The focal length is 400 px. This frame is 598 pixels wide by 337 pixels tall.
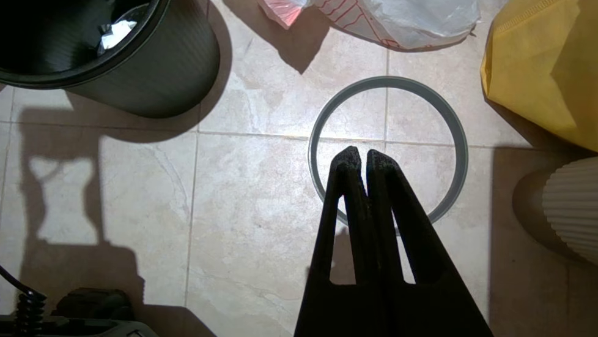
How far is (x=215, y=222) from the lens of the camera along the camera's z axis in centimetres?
63.5

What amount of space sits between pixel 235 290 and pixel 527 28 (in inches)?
22.52

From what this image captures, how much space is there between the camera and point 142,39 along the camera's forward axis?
405 mm

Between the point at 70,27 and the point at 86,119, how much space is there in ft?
0.477

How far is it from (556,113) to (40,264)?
80.3 centimetres

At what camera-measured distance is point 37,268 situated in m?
0.647

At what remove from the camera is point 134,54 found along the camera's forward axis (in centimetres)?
40.7

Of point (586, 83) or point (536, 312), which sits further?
point (536, 312)

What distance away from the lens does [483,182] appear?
0.607 meters

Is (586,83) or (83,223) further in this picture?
(83,223)

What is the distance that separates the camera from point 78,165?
0.660m

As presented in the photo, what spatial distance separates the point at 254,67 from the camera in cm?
65.2

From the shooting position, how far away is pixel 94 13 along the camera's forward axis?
0.618 m

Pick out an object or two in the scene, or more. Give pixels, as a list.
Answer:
- ring (462,151)

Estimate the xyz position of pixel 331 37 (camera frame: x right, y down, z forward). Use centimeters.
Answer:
(5.3, -21.4, 64.4)

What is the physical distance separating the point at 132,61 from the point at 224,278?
13.95 inches

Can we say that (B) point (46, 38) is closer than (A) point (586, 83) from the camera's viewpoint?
No

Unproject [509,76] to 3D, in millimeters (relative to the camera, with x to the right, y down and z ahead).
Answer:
(307, -134, 547)
